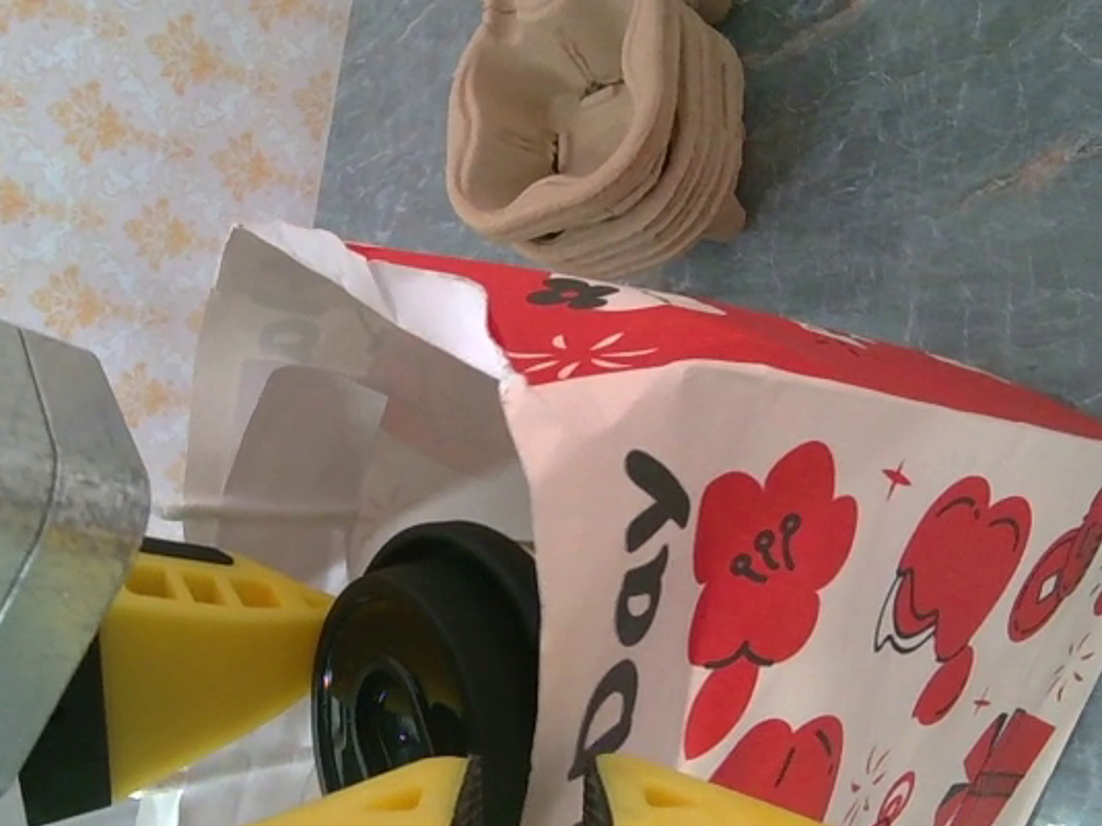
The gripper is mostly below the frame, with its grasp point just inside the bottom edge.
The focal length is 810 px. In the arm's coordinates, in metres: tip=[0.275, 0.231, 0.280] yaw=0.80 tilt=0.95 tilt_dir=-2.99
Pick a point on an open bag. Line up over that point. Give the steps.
Open bag: at (831, 579)
Going straight down, the gripper lands at: (977, 659)
Offset right in the picture ≈ 0.001 m
Offset up in the picture ≈ 0.020 m
Picture right, in the arm's axes = (cos(yaw), sin(yaw)) = (cos(0.80), sin(0.80)) = (0.697, 0.717)
Picture up, in the arm's axes = (-sin(yaw), cos(yaw)) = (-0.717, 0.697)
Move = offset right × picture right + offset up × picture up = 0.001 × (0.697, 0.717) + 0.020 × (-0.717, 0.697) = (-0.014, 0.015) m
New position = tip + move = (0.275, 0.231) + (-0.014, 0.015) = (0.261, 0.246) m
Distance to move = √((-0.014)² + 0.015²) = 0.021 m
Lined up before the move (within 0.02 m)? 0.021 ≥ 0.02, so no
